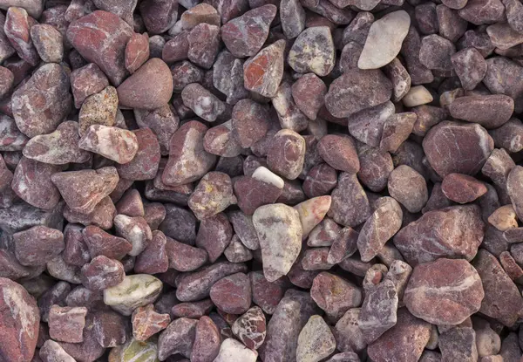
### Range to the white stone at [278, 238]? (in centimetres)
40.9 centimetres

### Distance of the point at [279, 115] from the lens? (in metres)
0.422 metres

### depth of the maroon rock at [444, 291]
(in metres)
0.389 metres

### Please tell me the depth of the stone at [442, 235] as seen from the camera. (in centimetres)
39.6 centimetres

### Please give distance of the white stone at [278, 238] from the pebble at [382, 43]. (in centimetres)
11.0 centimetres

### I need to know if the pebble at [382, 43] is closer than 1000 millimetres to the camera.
Yep

